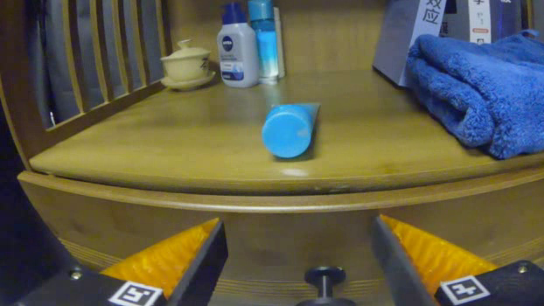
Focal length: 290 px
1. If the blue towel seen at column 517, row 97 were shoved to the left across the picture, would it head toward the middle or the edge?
the middle
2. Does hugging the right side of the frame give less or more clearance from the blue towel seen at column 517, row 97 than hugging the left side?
less
